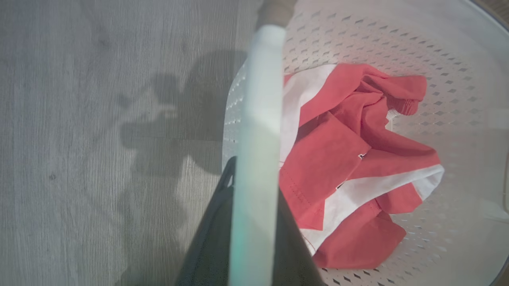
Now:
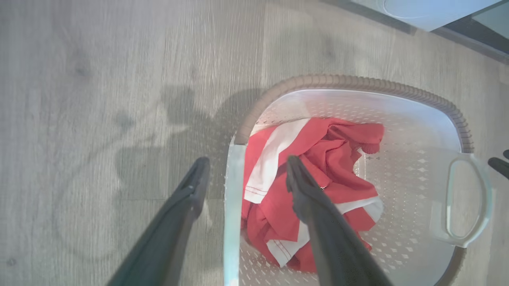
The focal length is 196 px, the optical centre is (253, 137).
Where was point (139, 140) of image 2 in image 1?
[145, 94]
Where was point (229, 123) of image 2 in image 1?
[210, 85]
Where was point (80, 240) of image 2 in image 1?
[103, 162]
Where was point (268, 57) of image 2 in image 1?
[240, 38]
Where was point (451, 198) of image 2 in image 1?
hidden
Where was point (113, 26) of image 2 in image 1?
[125, 10]
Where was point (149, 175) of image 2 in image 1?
[152, 119]
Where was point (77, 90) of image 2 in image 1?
[100, 56]
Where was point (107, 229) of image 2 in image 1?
[123, 155]
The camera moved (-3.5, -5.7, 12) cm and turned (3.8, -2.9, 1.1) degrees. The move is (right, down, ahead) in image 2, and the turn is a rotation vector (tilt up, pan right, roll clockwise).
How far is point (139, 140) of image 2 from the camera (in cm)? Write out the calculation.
Same point in image 1: (145, 94)
Lens distortion: small
Without the rotation = (145, 94) rotated by (-3.8, 2.9, -1.1) degrees = (158, 110)
Disparity in y = 110 - 140 = -30 px
Pixels from centre = 110 - 137 = -27 px
Depth = (focal length * move down - pixels from centre * move ahead) / disparity = (196 * (-5.7) - (-27) * 12) / (-30) = (-1117.2 - (-324)) / (-30) = -793.2 / (-30) = 26.4 cm
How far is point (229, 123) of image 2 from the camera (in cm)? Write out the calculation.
Same point in image 1: (210, 85)
Lens distortion: small
Without the rotation = (210, 85) rotated by (-3.8, 2.9, -1.1) degrees = (220, 100)
Disparity in y = 100 - 123 = -23 px
Pixels from centre = 100 - 137 = -37 px
Depth = (focal length * move down - pixels from centre * move ahead) / disparity = (196 * (-5.7) - (-37) * 12) / (-23) = (-1117.2 - (-444)) / (-23) = -673.2 / (-23) = 29.3 cm
